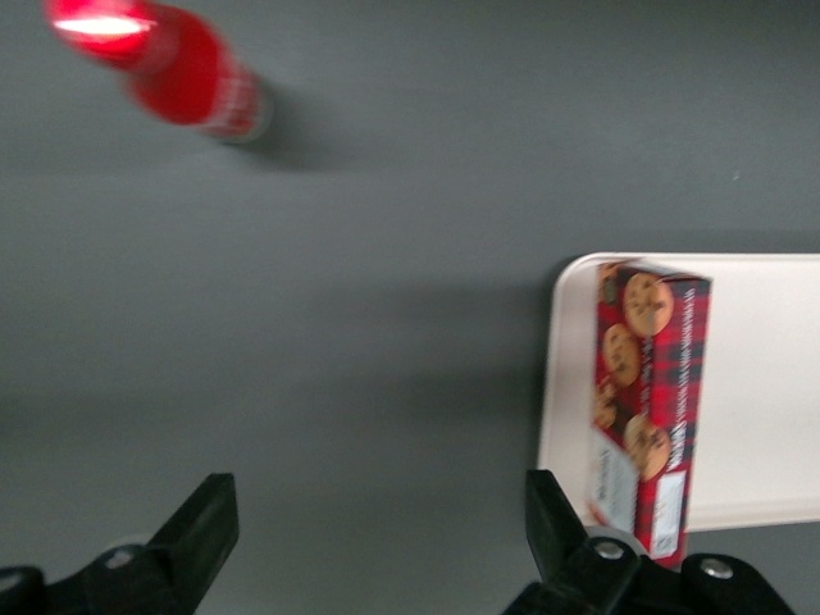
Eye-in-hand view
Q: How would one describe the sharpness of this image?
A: The image is somewhat soft, with noticeable blur towards the upper left.
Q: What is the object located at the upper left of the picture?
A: A red bottle
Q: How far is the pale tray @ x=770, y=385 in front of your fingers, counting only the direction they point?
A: 0.276 m
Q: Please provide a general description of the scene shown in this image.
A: A plain grey surface holds a pale tray with a red plaid box of cookies resting on it. A red bottle is partly visible and blurred near the top left corner. Two black gripper fingers extend into view from the bottom edge.
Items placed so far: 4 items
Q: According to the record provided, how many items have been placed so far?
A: 4 items
